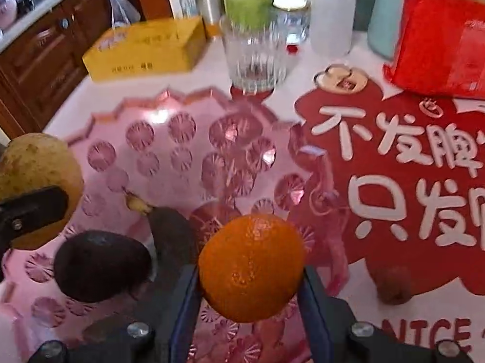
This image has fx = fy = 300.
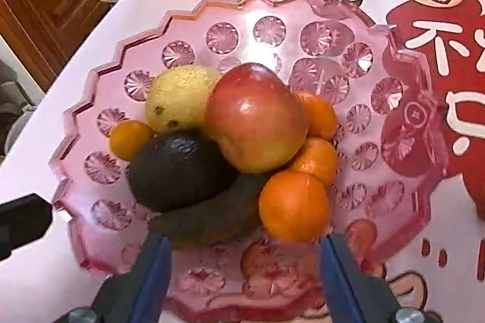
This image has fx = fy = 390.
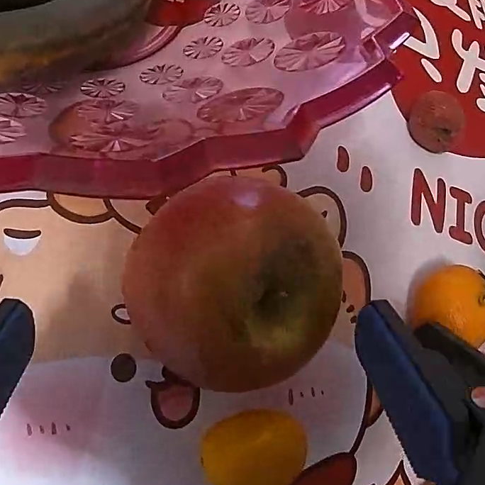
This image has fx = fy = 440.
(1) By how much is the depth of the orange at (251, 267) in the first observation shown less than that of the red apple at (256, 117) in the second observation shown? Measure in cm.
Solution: 12.2 centimetres
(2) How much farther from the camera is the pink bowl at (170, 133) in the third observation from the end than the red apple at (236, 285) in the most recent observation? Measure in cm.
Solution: 16.9 centimetres
